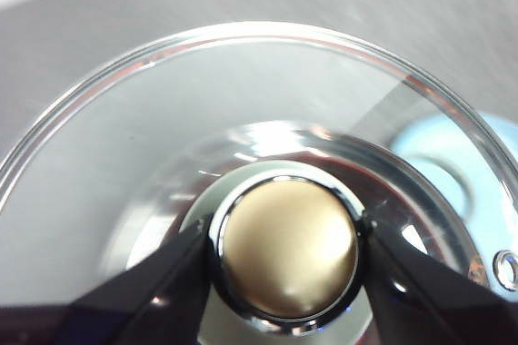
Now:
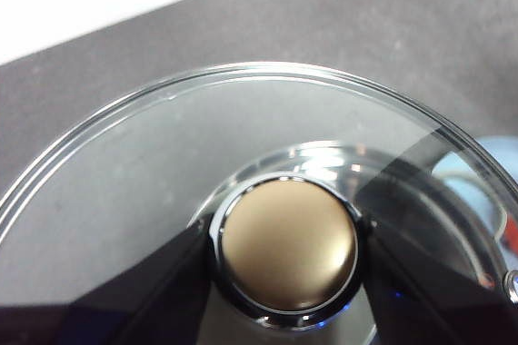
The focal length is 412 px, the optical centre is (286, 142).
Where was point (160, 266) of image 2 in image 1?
on the gripper
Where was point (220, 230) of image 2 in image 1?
moved
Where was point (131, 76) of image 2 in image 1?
[61, 52]
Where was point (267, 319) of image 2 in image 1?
moved
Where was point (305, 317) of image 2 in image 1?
moved
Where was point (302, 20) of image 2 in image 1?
out of view
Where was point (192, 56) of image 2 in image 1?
[130, 28]
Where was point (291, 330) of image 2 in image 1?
moved
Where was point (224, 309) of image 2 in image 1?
moved
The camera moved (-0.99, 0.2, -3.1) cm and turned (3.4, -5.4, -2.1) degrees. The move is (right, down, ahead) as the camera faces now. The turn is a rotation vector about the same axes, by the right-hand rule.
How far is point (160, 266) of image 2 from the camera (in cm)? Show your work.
Same point in image 1: it moves with the camera, so can't triangulate
Depth ≈ 9.4 cm
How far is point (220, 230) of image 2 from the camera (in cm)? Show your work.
Same point in image 1: it moved, so can't triangulate
Depth ≈ 11.0 cm
